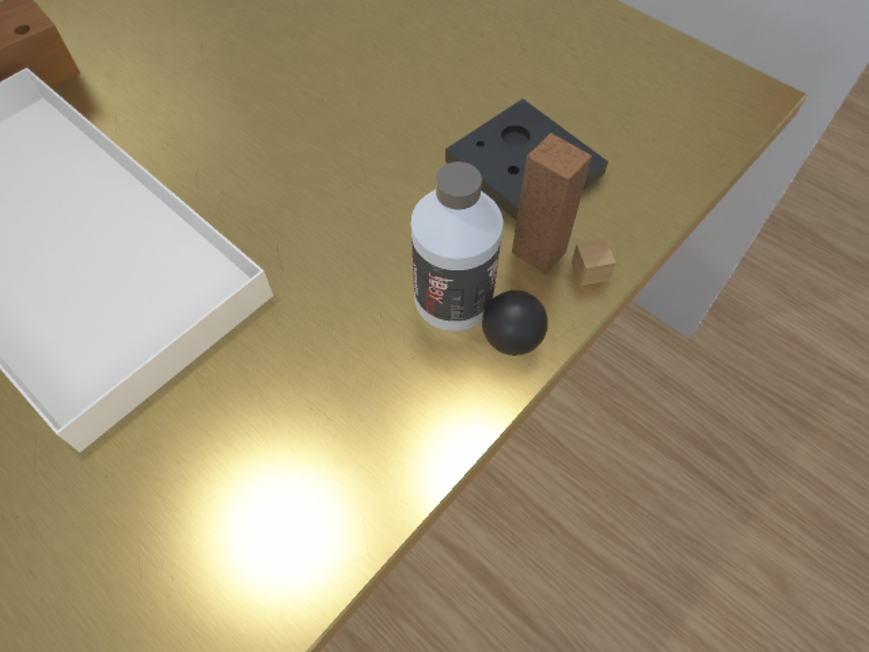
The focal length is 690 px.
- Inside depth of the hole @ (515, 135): 0.3 in
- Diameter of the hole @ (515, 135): 1.1 in
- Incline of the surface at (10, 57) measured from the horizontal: 90 deg
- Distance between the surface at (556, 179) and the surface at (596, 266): 3.8 in
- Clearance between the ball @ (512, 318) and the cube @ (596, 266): 2.1 in
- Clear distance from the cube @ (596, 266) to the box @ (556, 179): 0.3 in
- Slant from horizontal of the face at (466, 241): 55 deg
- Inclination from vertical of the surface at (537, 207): 0 deg
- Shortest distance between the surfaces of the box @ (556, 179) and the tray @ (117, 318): 8.1 in
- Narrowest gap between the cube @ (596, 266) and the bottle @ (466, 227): 2.9 in
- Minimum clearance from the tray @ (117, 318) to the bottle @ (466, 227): 4.6 in
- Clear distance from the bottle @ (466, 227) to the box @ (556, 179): 1.4 in
